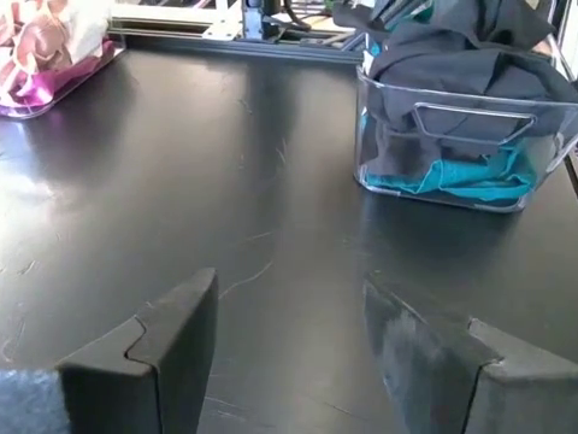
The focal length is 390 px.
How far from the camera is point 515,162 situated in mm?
303

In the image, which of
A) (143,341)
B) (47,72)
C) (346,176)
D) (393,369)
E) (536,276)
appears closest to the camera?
(143,341)

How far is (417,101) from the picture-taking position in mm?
282

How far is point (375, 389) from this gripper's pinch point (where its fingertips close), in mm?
157

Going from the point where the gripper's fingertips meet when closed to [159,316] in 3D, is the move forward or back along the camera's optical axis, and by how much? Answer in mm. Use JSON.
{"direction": "back", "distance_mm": 37}

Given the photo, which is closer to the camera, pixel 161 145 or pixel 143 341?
pixel 143 341

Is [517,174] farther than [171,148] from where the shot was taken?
No

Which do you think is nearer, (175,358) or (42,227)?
(175,358)

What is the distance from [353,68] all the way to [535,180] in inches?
11.89

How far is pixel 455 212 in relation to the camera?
1.122 feet

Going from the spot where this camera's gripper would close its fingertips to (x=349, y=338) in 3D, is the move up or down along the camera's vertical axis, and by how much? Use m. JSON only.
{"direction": "down", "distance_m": 0.059}

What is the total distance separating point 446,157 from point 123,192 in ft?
0.928

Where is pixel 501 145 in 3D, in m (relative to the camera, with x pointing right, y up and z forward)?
(0.151, 0.051, 0.290)

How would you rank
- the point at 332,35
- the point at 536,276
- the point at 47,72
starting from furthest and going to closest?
the point at 332,35 > the point at 47,72 > the point at 536,276

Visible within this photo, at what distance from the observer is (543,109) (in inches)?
10.36

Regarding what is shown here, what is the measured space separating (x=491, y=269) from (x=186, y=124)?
0.336 m

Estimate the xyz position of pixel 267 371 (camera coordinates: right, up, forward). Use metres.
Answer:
(-0.013, -0.096, 0.240)

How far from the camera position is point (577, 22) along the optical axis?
432mm

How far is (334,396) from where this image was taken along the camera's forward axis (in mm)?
232

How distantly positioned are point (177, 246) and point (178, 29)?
18.66 inches

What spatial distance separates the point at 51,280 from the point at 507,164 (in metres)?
0.359

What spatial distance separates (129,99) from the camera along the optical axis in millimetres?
484

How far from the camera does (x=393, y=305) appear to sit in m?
0.088

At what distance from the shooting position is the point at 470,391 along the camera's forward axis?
0.063m

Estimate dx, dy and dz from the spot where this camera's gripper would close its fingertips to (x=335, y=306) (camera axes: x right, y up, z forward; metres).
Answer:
(0.030, -0.042, 0.165)

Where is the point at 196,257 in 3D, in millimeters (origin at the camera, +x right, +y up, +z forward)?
(-73, -32, 304)

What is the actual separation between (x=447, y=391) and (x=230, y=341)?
0.203m
